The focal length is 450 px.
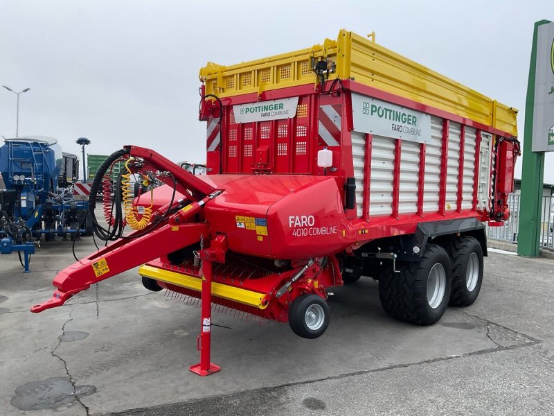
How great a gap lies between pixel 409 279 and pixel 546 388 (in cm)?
156

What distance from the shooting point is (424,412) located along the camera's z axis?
3.17m

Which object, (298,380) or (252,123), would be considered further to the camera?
(252,123)

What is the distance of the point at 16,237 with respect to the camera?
288 inches

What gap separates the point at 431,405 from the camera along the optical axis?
3.26 meters

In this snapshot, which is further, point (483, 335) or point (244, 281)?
point (483, 335)

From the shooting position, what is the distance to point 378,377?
3.70 m

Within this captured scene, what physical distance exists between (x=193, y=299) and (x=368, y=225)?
98.7 inches

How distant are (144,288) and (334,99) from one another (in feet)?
13.3

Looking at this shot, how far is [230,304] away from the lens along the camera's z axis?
13.0 feet

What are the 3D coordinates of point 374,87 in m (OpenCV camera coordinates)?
(0.92, -1.14, 4.25)

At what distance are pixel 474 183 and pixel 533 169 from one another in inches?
217

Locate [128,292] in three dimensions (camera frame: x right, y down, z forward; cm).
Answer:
(-206, 118, 624)

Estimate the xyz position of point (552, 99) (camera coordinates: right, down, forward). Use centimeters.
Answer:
(628, -247, 1023)

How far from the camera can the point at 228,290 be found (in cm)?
375

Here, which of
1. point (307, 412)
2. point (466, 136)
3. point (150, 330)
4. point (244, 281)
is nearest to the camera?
point (307, 412)

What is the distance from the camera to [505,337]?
4.82m

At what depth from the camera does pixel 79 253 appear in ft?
32.1

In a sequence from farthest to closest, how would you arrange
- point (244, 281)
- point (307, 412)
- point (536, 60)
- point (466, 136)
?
point (536, 60) → point (466, 136) → point (244, 281) → point (307, 412)

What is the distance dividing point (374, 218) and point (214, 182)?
162 centimetres

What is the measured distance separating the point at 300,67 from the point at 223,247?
6.29 ft

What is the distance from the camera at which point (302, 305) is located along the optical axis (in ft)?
11.5
